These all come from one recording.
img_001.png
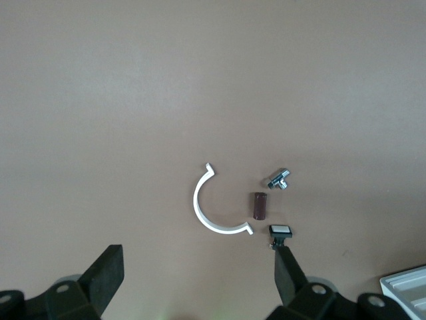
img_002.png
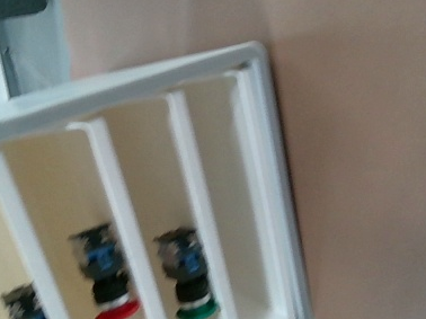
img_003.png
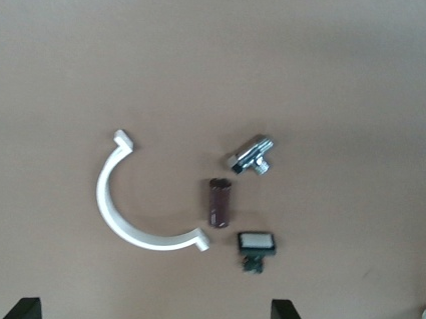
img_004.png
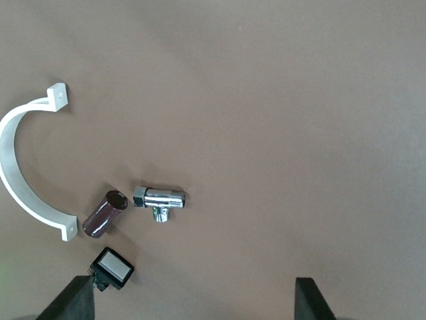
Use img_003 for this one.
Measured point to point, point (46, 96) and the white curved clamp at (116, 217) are 183 mm apart.
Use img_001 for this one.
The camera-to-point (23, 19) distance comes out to 570 mm.
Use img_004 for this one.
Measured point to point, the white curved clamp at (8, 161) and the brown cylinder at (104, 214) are 141 mm apart.
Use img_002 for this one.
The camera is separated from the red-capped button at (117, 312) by 344 mm.
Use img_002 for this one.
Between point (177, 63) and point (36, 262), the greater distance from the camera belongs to point (177, 63).
